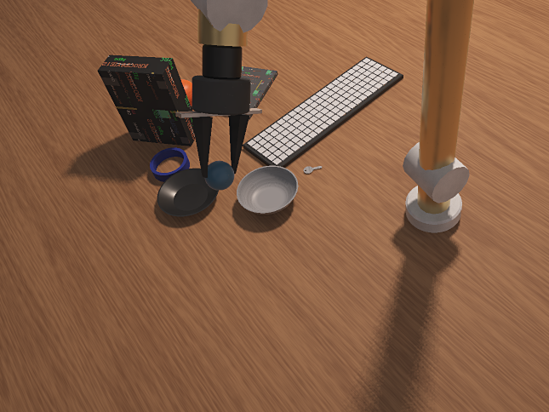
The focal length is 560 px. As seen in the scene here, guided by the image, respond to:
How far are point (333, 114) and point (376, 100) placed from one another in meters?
0.124

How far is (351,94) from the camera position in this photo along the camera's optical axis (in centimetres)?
141.0

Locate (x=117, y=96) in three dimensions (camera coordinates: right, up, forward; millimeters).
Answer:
(-373, 260, 1349)

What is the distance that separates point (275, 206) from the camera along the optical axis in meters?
1.235

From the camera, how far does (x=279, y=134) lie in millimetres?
1359

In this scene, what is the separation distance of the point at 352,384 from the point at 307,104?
28.53 inches

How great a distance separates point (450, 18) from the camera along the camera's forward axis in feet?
2.559

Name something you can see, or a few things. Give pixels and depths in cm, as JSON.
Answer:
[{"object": "bowl", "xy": [267, 190], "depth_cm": 127.0}, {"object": "plate", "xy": [185, 193], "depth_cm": 130.8}, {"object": "ball", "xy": [220, 175], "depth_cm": 79.1}]

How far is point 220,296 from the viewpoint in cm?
111.8

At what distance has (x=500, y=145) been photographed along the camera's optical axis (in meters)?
1.237

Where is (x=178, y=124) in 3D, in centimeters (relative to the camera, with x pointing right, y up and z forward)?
(-23.1, 19.6, 136.3)

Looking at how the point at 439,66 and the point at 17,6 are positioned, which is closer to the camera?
the point at 439,66

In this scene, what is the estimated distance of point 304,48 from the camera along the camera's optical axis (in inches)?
62.83

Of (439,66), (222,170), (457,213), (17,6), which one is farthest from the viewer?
(17,6)

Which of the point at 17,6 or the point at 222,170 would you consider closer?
the point at 222,170

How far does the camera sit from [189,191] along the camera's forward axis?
4.296 feet

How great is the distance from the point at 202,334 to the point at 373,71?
80.4 centimetres

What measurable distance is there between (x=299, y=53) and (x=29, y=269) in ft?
2.934
